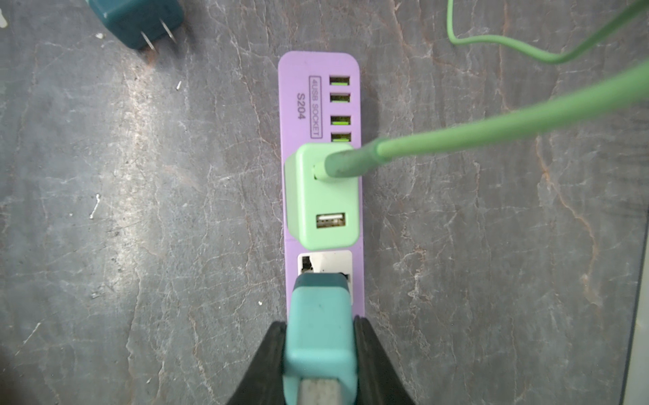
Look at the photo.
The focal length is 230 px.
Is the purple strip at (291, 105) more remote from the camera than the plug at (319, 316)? yes
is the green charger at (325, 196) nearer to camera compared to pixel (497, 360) yes
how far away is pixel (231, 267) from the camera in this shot That's 160 millimeters.
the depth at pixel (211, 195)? The depth is 157 millimeters.
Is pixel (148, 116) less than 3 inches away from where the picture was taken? no
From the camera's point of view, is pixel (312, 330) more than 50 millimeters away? yes
